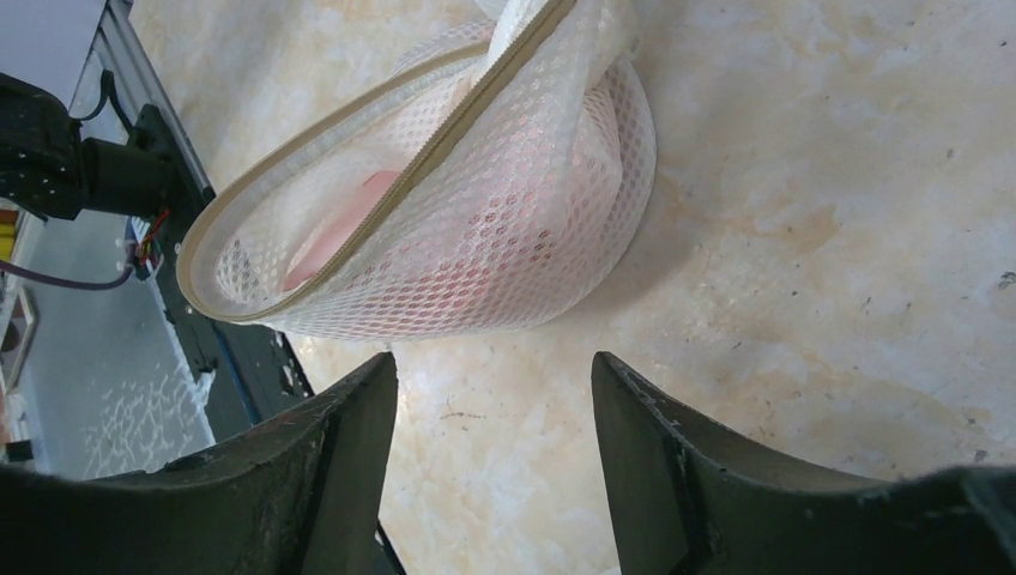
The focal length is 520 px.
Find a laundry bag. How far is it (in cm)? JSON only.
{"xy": [435, 218], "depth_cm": 14.5}
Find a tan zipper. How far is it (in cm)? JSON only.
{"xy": [453, 128], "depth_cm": 13.1}
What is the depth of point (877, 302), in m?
0.180
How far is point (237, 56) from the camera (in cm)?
44.0
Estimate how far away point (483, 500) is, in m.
0.272
